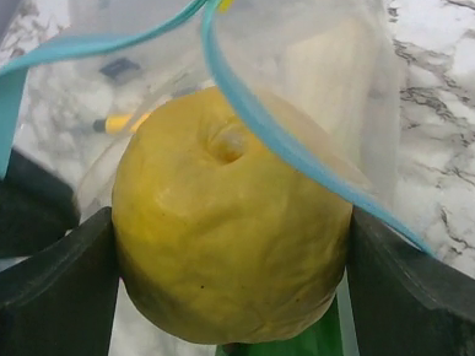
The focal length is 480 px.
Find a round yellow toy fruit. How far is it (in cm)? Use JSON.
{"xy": [227, 217], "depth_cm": 10.9}
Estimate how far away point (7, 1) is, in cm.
60.3
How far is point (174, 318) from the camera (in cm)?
12.1
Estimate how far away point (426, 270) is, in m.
0.092
